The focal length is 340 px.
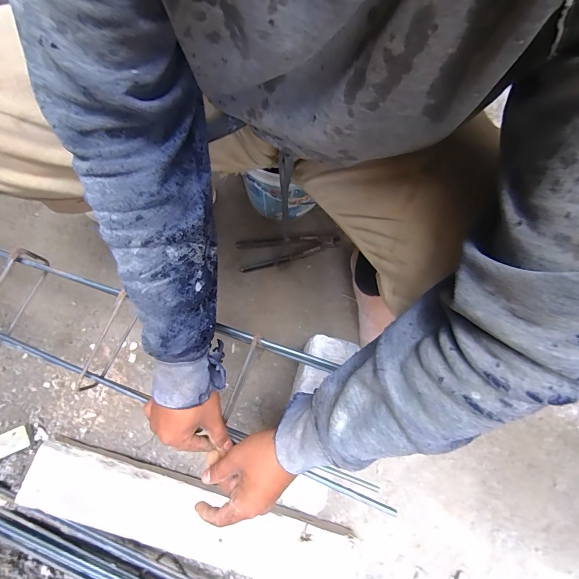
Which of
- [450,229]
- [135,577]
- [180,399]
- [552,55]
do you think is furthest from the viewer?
[135,577]

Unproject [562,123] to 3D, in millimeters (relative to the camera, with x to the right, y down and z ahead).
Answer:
(127, -77, 165)

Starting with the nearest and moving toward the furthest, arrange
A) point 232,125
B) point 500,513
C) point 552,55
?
point 552,55
point 232,125
point 500,513

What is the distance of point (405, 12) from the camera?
184 mm

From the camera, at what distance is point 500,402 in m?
0.210

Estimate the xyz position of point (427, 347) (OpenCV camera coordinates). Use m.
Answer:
(0.104, 0.044, 0.256)

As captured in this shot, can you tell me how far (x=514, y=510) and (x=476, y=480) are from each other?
0.276ft

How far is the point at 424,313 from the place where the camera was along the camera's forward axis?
0.919 feet

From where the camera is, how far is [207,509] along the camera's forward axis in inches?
13.88

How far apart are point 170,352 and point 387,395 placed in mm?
205

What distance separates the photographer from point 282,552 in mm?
558

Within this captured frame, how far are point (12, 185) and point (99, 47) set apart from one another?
229 millimetres

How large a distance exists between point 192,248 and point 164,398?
0.157 meters

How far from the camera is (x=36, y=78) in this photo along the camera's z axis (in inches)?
10.21

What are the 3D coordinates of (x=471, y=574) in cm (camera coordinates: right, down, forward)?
(33.0, 52.0, 58.9)

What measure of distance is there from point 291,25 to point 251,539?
68.7 cm

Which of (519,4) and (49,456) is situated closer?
(519,4)

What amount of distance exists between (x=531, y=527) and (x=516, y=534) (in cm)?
3.3

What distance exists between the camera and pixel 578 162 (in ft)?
0.522

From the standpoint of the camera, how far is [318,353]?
0.494 meters

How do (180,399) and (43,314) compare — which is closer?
(180,399)

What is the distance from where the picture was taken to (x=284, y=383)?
67.5cm

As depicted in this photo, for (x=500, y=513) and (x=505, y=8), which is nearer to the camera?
(x=505, y=8)
